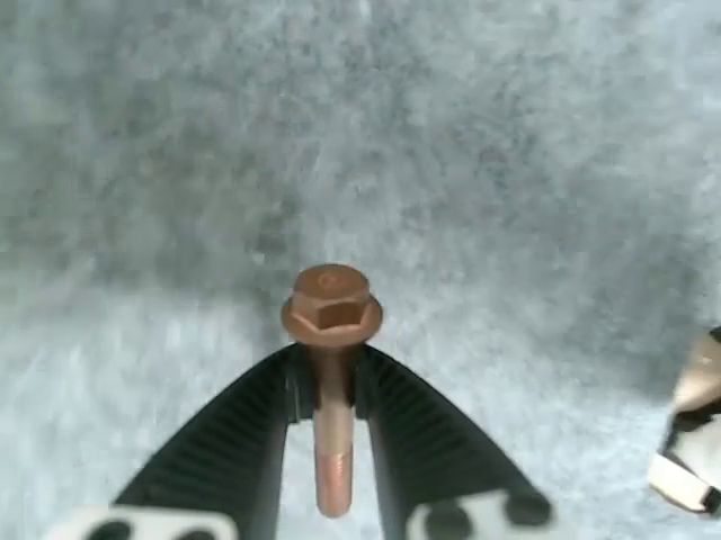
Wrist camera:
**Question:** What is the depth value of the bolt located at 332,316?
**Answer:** 10.4 centimetres

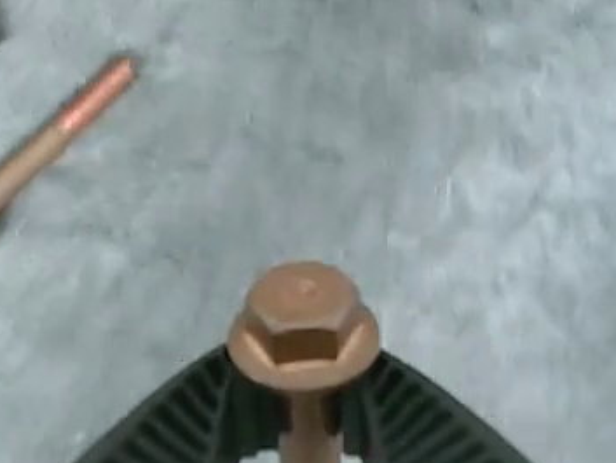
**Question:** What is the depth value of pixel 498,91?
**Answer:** 26.6 centimetres

